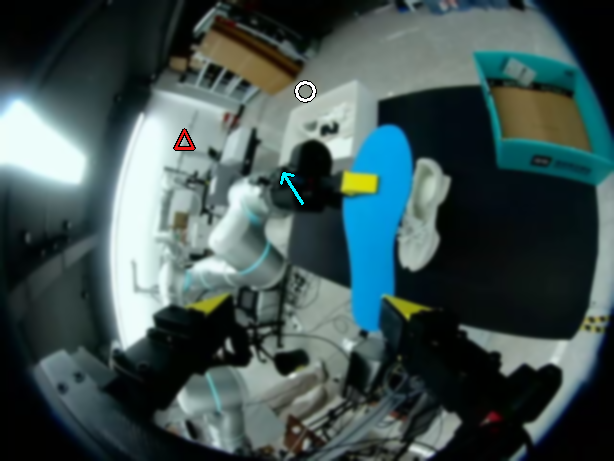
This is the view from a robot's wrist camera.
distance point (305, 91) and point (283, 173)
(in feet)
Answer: 10 ft.
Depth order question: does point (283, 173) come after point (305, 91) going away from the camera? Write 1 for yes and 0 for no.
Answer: 0
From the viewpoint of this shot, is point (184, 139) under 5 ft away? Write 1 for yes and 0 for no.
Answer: 0
